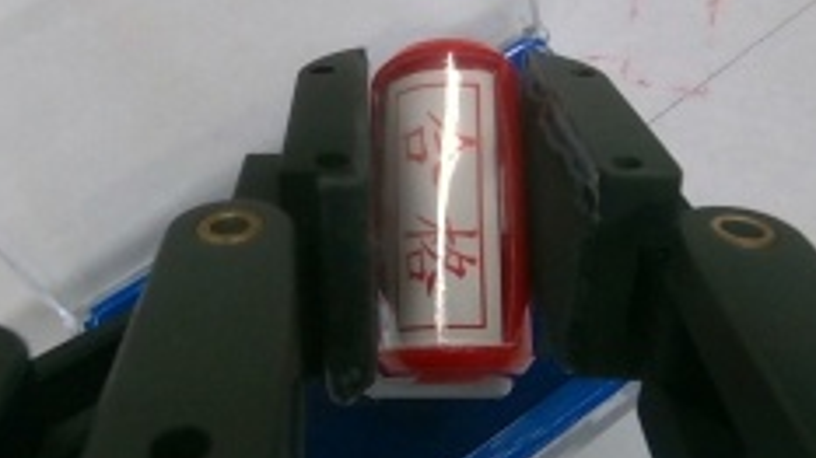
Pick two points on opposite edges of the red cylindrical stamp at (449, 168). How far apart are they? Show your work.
Physical size ~ 4.7 cm
Edge pixels: (445, 40), (456, 378)
Apparent size = sqrt((456 - 445)**2 + (378 - 40)**2) = 338 px
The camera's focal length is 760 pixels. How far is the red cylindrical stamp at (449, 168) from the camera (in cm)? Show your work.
Distance = focal length * physical size / apparent size = 760 * 4.7 / 338 = 10.6 cm
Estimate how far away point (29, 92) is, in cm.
21.0
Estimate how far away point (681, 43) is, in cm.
21.3
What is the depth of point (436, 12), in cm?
21.8
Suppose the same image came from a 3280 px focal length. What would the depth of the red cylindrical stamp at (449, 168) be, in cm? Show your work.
Distance = focal length * physical size / apparent size = 3280 * 4.7 / 338 = 45.6 cm
